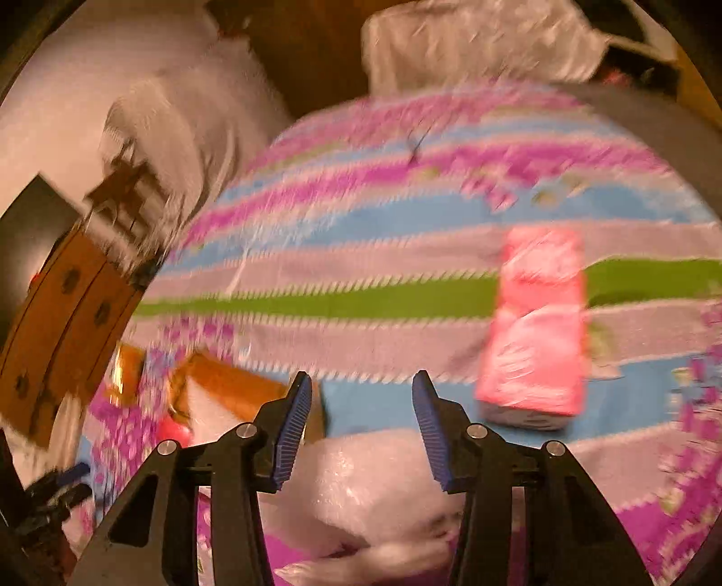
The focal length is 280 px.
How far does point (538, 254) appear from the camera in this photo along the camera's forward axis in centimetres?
16.3

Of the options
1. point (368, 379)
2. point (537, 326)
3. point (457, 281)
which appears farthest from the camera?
point (457, 281)

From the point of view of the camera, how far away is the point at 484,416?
137 mm

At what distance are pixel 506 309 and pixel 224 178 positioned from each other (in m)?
1.394

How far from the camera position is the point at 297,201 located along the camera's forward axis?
1.361 feet

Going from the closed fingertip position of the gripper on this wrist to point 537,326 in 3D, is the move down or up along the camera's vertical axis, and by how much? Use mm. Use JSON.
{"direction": "up", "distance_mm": 26}

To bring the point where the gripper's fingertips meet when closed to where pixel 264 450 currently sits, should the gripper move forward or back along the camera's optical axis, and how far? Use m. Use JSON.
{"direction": "back", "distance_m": 0.060}

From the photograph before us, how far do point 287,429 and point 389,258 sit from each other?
0.204 metres

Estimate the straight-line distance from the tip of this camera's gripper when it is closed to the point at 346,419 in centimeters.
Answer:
6.2

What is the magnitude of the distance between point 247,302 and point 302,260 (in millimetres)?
79

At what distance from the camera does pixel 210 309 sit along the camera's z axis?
32.0cm

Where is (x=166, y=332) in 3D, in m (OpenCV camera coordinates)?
(-0.286, 0.035, 0.335)

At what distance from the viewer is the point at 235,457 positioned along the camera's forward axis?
6.1 cm

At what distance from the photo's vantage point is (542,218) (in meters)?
0.221

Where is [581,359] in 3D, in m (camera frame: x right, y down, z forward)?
(0.118, 0.027, 0.113)

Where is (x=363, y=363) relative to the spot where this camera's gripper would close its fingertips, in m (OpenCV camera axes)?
(0.001, 0.004, 0.071)

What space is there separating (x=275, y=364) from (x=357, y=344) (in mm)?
75

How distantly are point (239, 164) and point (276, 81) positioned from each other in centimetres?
120.6

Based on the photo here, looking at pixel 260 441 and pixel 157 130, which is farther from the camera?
pixel 157 130

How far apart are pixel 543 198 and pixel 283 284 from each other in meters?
0.302

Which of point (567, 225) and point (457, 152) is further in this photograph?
point (457, 152)

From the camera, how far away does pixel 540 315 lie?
13.9cm

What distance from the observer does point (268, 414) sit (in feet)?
0.282

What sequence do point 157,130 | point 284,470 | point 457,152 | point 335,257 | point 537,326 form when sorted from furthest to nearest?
point 157,130
point 457,152
point 335,257
point 537,326
point 284,470

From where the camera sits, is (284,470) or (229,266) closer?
(284,470)

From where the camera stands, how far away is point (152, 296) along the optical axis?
1.445 feet

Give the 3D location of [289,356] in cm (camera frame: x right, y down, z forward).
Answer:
(-6.0, 4.0, 22.9)
